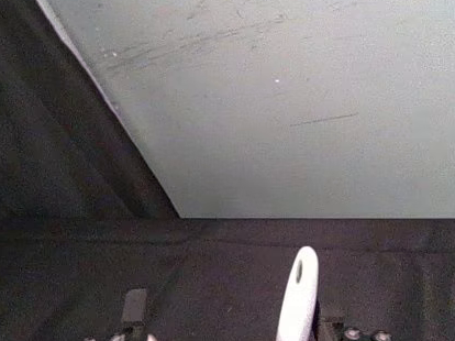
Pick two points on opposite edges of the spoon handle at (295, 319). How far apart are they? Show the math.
Real span ≈ 1.3 cm
Endpoints: (280, 316), (312, 323)
Apparent span = √((312 - 280)² + (323 - 316)²) = 33 px
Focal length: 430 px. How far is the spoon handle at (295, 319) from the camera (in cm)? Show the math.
Distance = focal length · real span / apparent span = 430 · 1.3 / 33 = 16.9 cm
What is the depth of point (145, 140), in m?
1.01
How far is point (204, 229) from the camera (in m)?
0.54
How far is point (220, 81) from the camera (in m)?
0.81
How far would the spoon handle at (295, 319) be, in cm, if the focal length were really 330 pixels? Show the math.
Distance = focal length · real span / apparent span = 330 · 1.3 / 33 = 13.0 cm
